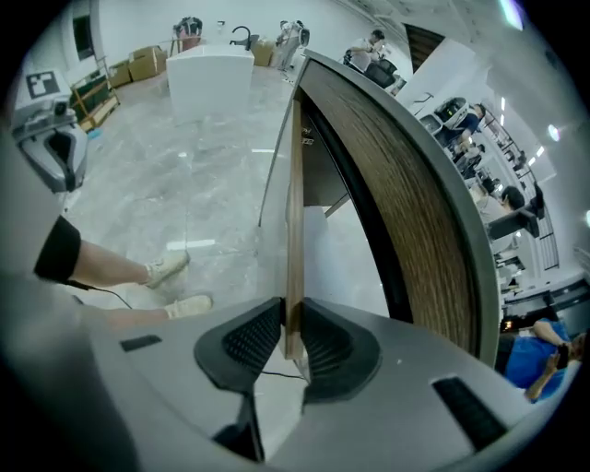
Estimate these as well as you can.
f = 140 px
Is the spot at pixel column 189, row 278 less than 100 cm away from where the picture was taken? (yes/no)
yes

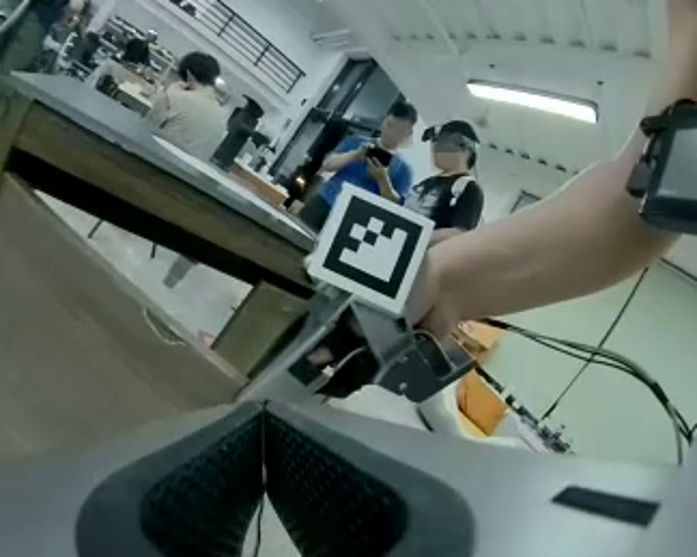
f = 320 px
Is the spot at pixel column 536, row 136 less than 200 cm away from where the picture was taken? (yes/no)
no

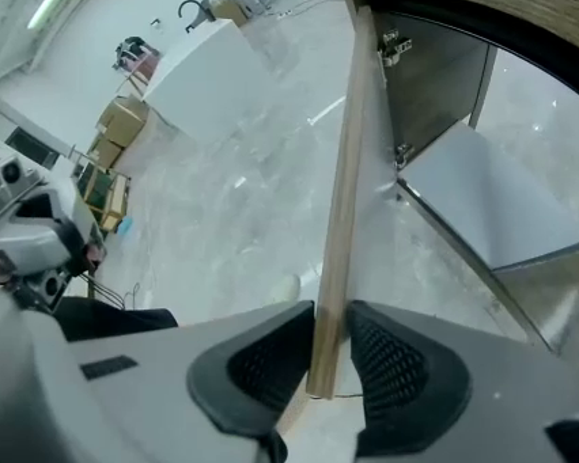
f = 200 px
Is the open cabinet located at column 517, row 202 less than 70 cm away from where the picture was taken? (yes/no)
yes

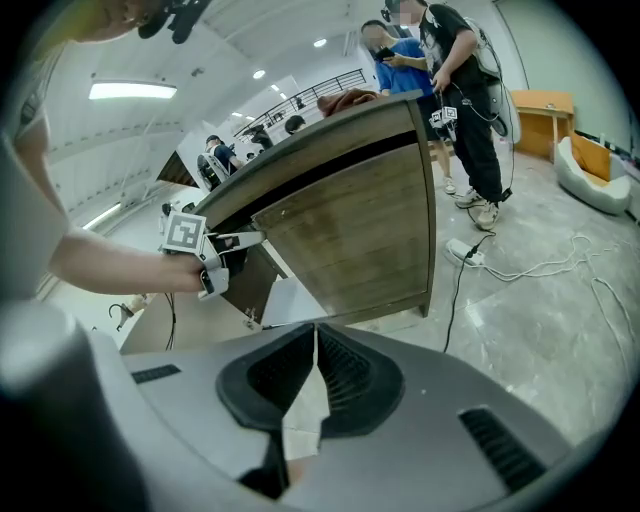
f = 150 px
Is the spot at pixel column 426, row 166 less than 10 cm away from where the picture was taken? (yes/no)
no

